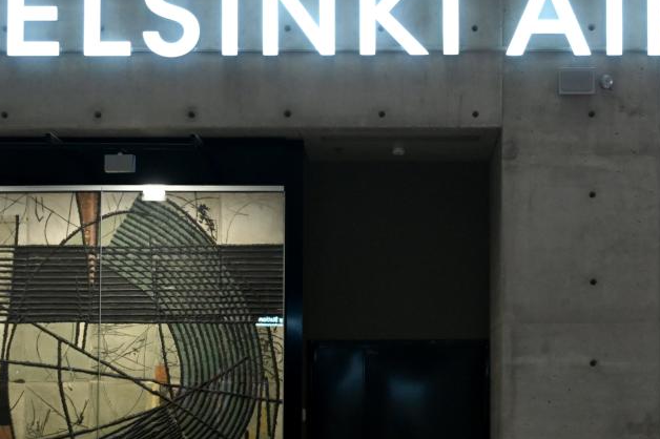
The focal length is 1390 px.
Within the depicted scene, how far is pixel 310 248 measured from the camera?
12279 mm

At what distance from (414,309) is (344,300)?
62cm

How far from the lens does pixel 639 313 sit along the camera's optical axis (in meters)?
9.70

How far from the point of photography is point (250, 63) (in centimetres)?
1011

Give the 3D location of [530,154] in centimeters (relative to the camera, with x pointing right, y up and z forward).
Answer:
(144, 47, 993)

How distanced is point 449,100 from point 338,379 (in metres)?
3.19

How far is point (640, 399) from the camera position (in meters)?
9.61

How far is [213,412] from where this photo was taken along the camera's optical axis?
10.3 m

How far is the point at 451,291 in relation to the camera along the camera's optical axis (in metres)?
12.1

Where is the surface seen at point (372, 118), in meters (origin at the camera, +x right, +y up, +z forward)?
(0.31, 0.73, 10.02)

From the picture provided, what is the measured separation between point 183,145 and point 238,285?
3.67ft

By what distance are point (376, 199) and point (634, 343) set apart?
3.27 metres

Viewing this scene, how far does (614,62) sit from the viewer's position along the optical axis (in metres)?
9.93

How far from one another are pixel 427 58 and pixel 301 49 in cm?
90

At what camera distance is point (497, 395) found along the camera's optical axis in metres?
10.4

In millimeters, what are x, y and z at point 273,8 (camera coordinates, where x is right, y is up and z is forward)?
(-393, 1493, 10049)

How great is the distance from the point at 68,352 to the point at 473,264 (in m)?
3.66

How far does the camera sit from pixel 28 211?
1055 centimetres
